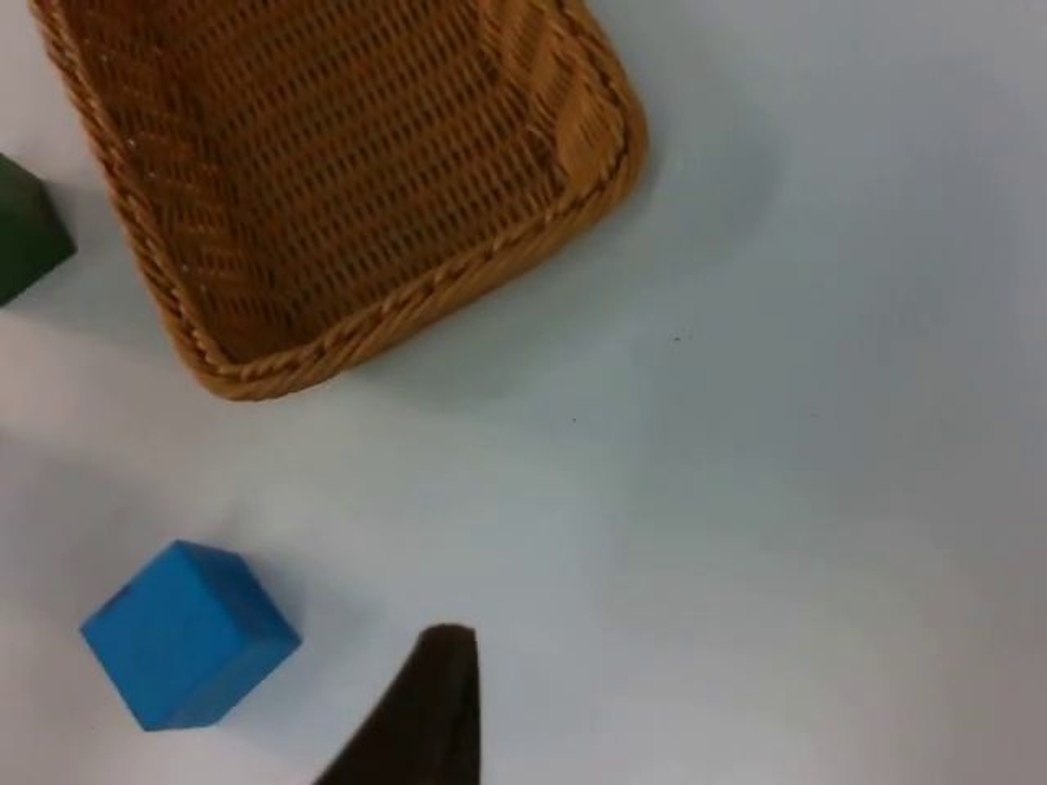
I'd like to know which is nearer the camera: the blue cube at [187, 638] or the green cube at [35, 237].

The blue cube is closer to the camera.

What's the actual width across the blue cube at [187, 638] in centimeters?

7 centimeters, roughly.

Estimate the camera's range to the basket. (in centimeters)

The camera is 44 centimeters from the basket.

